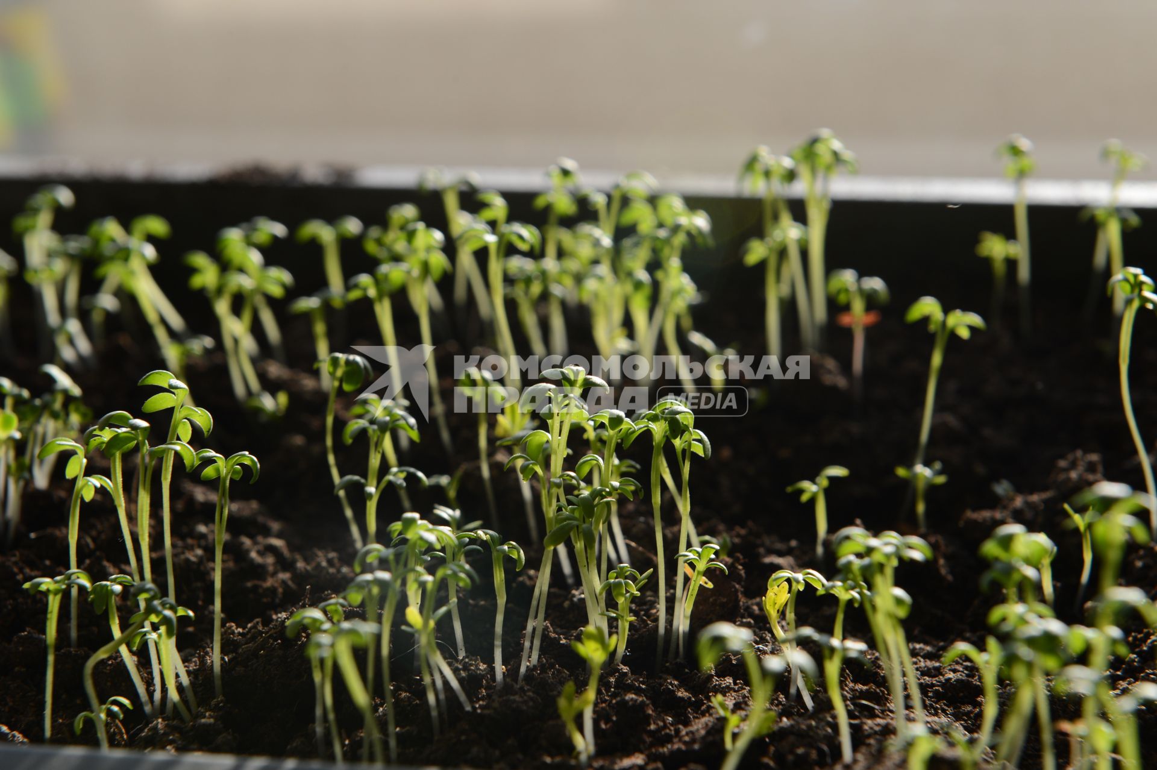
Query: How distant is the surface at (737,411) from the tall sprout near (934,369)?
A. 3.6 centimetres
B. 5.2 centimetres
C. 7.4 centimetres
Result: B.
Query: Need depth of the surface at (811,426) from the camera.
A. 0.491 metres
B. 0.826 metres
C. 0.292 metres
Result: C.
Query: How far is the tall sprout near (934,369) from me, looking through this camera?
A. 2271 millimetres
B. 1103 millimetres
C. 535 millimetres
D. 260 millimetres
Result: D.
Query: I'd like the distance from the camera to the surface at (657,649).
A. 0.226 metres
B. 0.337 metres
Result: A.
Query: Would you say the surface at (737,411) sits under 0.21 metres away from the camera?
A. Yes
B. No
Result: B.
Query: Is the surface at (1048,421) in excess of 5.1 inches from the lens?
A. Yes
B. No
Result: A.
